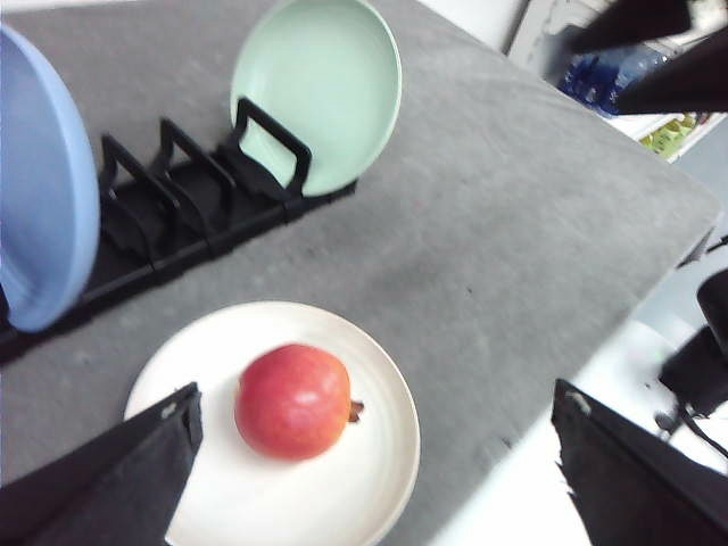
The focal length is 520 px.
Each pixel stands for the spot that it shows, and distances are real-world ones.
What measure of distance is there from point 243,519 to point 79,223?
0.213 m

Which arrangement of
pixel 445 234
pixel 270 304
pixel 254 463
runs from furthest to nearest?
1. pixel 445 234
2. pixel 270 304
3. pixel 254 463

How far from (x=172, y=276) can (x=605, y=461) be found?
420 mm

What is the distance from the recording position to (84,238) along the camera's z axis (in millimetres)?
309

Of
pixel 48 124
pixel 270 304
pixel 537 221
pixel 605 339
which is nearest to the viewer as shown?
pixel 48 124

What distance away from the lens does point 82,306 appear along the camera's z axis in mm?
398

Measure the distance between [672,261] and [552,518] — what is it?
41.2 centimetres

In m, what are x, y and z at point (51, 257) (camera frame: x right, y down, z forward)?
(-0.235, -0.010, 0.374)

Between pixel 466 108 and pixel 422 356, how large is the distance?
18.78 inches

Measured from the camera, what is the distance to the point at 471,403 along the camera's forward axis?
447 mm

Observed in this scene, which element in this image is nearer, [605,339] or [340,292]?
[340,292]

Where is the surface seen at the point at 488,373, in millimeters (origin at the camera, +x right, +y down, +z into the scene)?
(100, 93, 473)

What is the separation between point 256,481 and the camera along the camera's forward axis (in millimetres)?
359

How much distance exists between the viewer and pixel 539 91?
2.969ft

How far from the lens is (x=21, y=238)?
15.36 inches

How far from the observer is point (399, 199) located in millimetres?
611

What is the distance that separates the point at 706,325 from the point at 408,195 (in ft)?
1.097

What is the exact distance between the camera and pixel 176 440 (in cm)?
10.7

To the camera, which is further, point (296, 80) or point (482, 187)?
point (482, 187)

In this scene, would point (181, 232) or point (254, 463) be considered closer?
point (254, 463)

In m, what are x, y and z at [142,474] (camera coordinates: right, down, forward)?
(-0.043, 0.037, 0.094)

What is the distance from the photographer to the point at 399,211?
1.956 ft

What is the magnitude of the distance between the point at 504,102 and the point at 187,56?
48.5 centimetres
